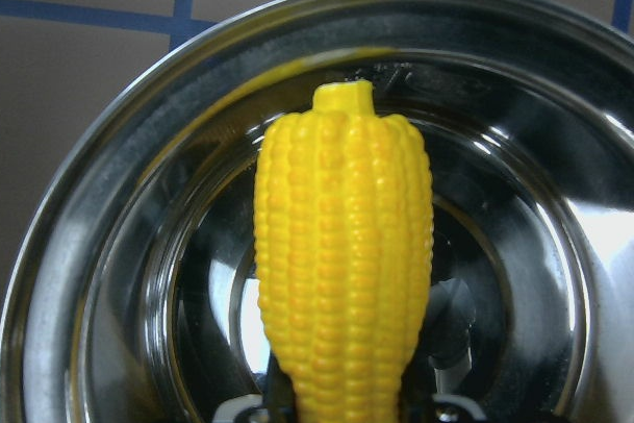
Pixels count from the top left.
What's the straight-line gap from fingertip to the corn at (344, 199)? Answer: 6.9 centimeters.
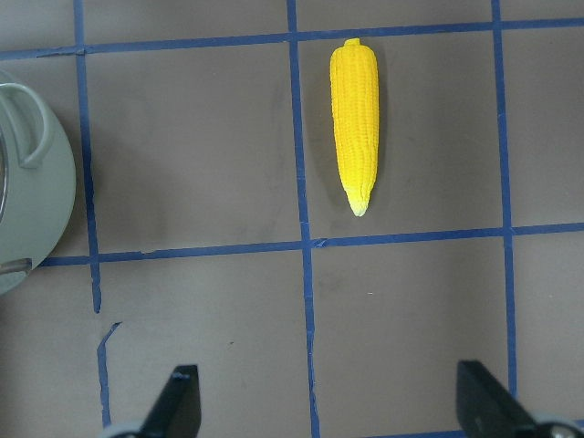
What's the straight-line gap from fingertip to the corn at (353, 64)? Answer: 36.1 centimeters.
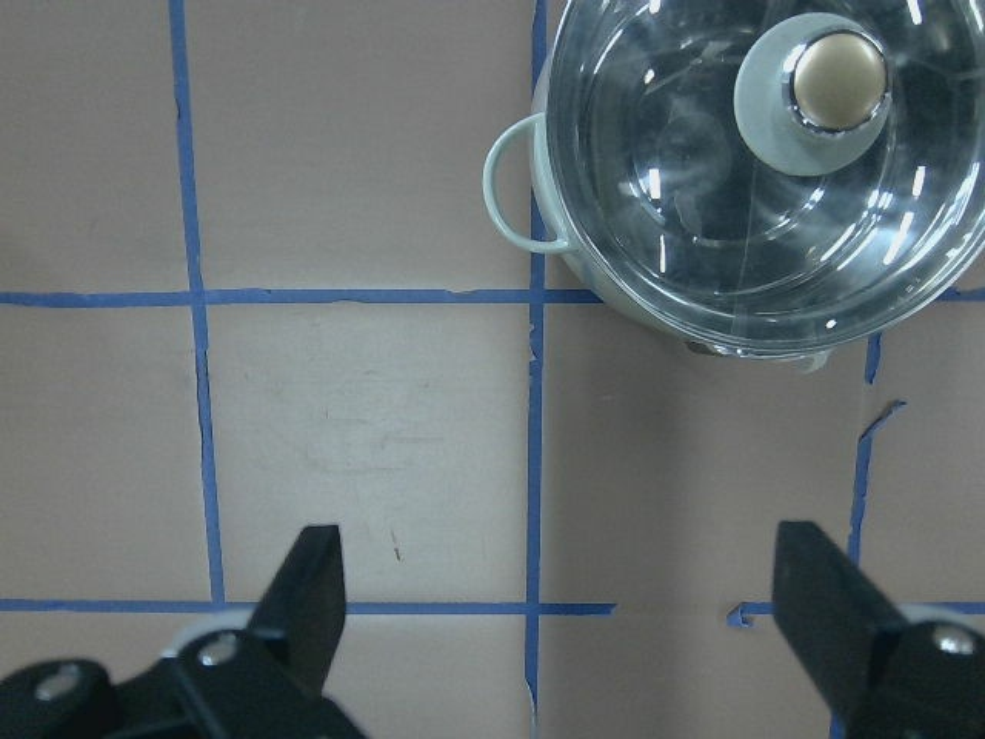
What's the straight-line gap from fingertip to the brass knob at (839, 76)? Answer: 24.1 centimeters.
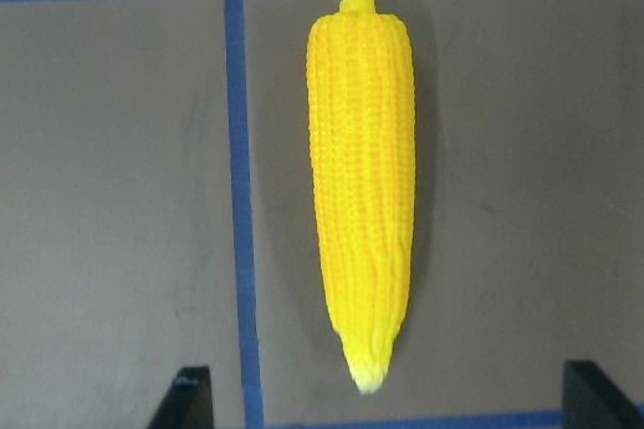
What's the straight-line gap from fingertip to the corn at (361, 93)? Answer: 13.4 centimeters.
